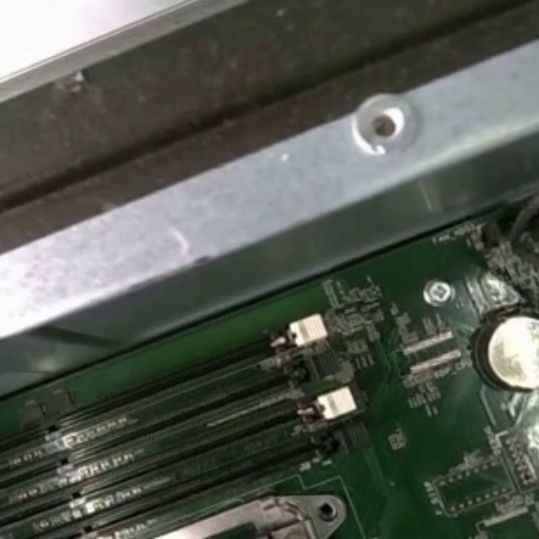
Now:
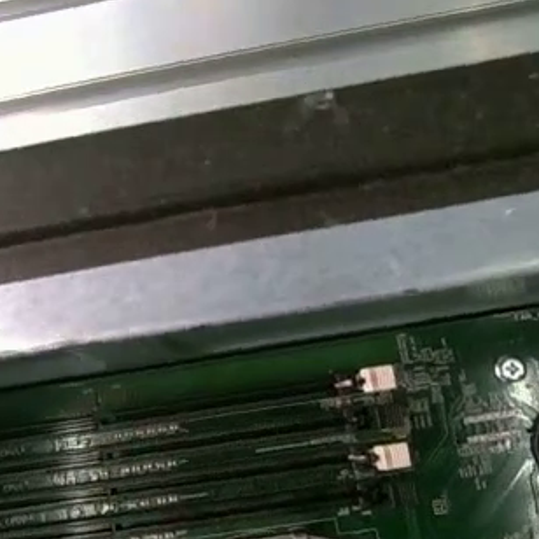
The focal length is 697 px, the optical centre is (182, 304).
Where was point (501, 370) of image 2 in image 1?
[430, 295]
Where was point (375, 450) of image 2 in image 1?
[319, 400]
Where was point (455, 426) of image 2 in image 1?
[396, 359]
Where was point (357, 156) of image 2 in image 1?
[119, 133]
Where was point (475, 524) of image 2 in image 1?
[433, 450]
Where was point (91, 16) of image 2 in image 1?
out of view
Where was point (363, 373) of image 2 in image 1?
[293, 328]
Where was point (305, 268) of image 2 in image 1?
[92, 259]
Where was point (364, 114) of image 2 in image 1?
[118, 88]
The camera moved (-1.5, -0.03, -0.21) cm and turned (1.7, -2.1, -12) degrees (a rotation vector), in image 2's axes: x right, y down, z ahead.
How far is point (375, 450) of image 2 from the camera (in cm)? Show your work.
In image 1: (319, 400)
Lens distortion: small
With the camera's turn undone = (319, 400) rotated by (-1.7, 2.1, 12) degrees = (321, 451)
Shift in x = 321 − 375 = -54 px
Pixels from centre = 321 − 182 = 139 px
Depth = (focal length × move right − pixels from centre × move ahead) ÷ shift = (697 × (-1.5) − 139 × (-0.21)) ÷ (-54) = (-1045.5 − (-29.19)) ÷ (-54) = -1016.31 ÷ (-54) = 18.8 cm
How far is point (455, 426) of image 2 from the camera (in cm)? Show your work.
In image 1: (396, 359)
Lens distortion: small
With the camera's turn undone = (396, 359) rotated by (-1.7, 2.1, 12) degrees = (406, 427)
Shift in x = 406 − 455 = -49 px
Pixels from centre = 406 − 182 = 224 px
Depth = (focal length × move right − pixels from centre × move ahead) ÷ shift = (697 × (-1.5) − 224 × (-0.21)) ÷ (-49) = (-1045.5 − (-47.04)) ÷ (-49) = -998.46 ÷ (-49) = 20.4 cm
